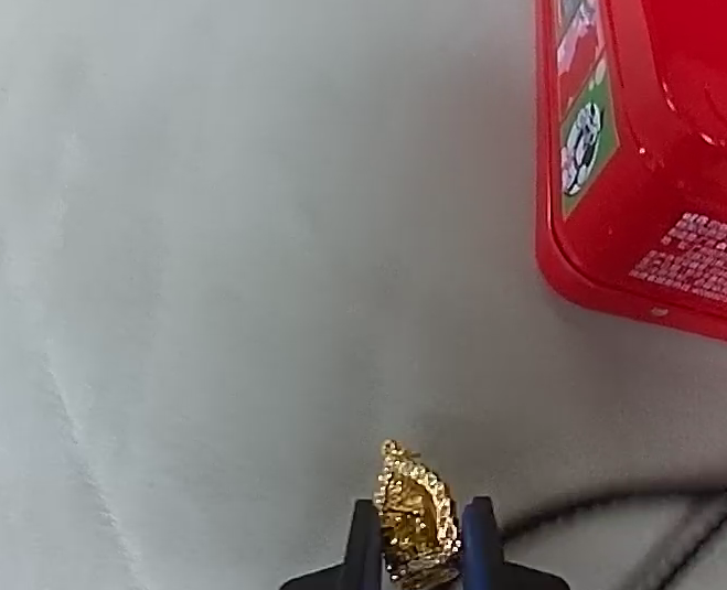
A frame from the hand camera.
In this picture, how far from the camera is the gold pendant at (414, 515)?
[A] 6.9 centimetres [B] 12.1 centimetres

[B] 12.1 centimetres

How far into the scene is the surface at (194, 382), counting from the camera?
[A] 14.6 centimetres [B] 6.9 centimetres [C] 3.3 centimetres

[A] 14.6 centimetres

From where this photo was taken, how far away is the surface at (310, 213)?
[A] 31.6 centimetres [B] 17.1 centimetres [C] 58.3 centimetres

[B] 17.1 centimetres

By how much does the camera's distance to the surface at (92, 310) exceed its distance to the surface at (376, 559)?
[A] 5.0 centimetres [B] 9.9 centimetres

[A] 5.0 centimetres

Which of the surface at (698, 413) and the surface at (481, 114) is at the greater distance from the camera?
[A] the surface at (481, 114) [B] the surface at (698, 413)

[A] the surface at (481, 114)

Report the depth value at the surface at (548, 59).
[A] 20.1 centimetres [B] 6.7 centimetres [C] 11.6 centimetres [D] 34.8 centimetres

[A] 20.1 centimetres

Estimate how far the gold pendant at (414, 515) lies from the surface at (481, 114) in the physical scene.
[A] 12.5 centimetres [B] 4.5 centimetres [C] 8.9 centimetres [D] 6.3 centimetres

[A] 12.5 centimetres

